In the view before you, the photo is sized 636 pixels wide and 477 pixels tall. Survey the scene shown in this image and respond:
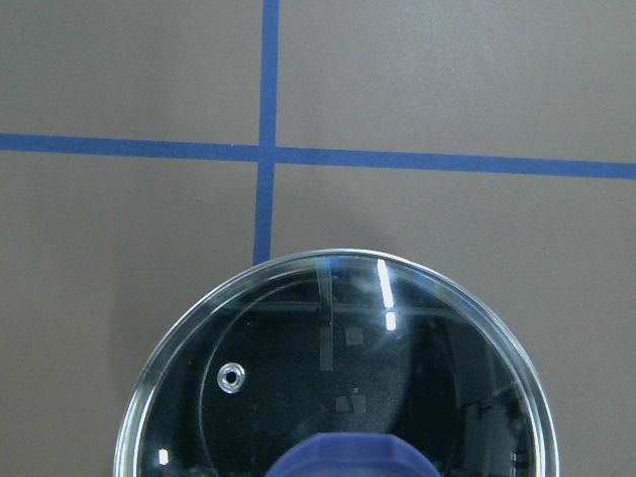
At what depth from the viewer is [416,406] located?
0.240m

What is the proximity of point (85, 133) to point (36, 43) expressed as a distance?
65mm

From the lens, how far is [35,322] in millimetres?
274

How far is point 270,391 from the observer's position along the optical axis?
237mm

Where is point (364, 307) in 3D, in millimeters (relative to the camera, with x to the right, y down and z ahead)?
(23, 35, 234)

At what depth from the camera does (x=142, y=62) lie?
0.287 metres

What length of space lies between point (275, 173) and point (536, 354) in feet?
0.635

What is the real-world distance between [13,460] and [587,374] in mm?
343

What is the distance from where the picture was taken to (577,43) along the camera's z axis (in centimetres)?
29.9

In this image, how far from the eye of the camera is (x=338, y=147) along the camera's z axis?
0.946ft

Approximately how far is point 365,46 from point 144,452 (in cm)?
25.6

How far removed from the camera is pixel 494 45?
0.974 ft

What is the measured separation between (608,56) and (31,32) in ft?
1.189

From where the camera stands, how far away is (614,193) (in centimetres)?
29.3

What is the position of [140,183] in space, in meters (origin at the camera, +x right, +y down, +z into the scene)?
(-0.107, -0.033, 0.282)

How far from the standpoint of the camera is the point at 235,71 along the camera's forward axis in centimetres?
28.9

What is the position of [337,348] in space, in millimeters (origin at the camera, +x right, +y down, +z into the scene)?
(10, 56, 238)

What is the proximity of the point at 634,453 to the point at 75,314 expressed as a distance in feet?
1.136
